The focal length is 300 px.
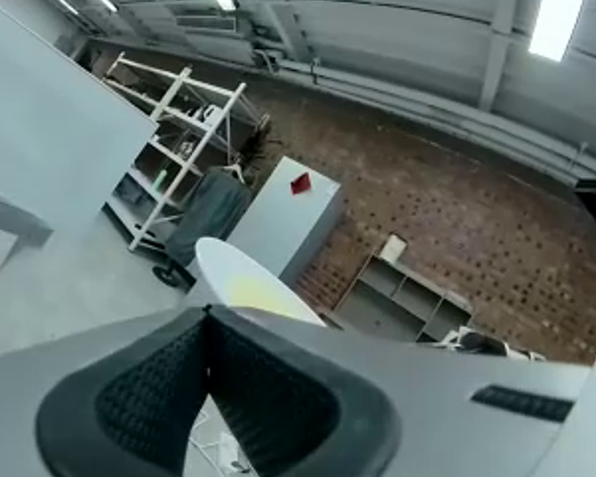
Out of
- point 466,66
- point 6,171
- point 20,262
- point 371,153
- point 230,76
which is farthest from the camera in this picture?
point 230,76

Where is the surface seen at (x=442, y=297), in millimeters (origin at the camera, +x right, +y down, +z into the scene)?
(1082, 462, 2338)

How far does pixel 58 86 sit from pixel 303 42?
3.238 m

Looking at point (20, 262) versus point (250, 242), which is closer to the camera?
point (20, 262)

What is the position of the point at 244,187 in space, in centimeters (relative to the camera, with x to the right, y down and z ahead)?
(-46.9, -45.7, 266.1)

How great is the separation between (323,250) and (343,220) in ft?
1.036

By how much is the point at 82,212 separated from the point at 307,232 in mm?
1863

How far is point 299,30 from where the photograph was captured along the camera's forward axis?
2727mm

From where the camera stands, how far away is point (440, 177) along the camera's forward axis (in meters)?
2.613

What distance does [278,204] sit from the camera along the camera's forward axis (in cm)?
230.1

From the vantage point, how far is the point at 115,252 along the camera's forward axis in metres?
2.317

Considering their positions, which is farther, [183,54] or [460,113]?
[183,54]

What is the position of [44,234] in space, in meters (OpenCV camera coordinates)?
(-0.475, 0.018, 0.446)

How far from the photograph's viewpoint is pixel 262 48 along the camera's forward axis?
118.09 inches

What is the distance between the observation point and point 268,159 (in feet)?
9.942

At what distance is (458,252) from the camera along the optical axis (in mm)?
2451

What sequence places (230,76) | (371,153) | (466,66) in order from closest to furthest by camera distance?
(466,66)
(371,153)
(230,76)

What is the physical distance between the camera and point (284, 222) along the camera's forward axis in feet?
7.429

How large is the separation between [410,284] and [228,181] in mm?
1727

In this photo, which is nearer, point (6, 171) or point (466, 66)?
point (6, 171)

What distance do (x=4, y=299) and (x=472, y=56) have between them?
3395 millimetres

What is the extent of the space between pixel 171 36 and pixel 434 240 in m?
4.646

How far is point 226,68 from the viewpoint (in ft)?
11.831
